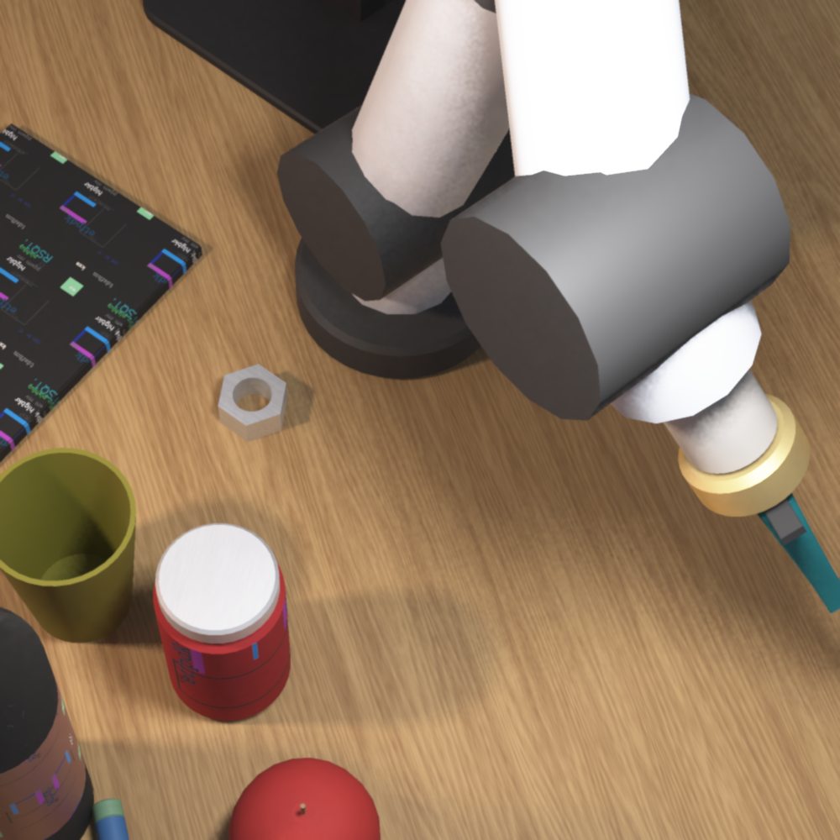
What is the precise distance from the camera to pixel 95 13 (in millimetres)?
1360

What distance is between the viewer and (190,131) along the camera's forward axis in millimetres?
1310

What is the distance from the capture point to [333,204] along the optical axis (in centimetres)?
110.1

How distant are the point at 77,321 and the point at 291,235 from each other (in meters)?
0.152

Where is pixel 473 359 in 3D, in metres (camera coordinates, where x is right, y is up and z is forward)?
(0.034, 0.039, 1.227)

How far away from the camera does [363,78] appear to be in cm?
132.5

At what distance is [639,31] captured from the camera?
78.8 centimetres

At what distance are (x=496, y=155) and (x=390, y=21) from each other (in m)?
0.274

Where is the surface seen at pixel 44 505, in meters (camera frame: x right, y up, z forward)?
(-0.213, -0.048, 1.099)

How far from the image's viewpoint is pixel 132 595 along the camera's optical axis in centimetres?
113.6

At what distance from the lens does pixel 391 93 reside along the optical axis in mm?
1002

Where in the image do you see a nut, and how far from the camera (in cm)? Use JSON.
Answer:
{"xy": [253, 385], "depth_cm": 120.0}

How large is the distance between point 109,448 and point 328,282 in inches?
6.71

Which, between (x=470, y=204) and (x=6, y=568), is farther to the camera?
(x=470, y=204)

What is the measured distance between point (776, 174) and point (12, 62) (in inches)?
20.84

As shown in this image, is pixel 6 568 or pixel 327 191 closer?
pixel 6 568

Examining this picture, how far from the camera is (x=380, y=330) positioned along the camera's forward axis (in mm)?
1194

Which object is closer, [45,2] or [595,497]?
[595,497]
